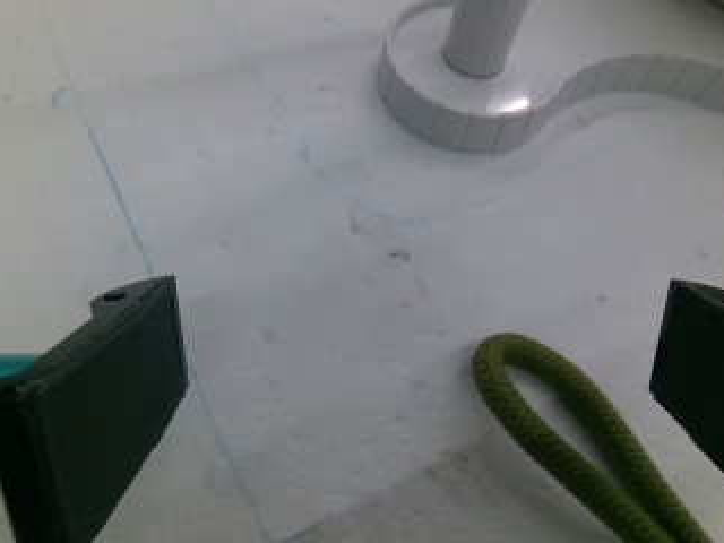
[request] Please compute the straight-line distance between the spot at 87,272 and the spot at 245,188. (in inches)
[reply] about 1.8 in
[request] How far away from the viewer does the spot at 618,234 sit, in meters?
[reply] about 0.145 m
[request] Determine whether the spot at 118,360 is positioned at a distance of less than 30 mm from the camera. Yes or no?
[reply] no
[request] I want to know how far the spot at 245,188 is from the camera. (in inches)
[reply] about 5.6 in
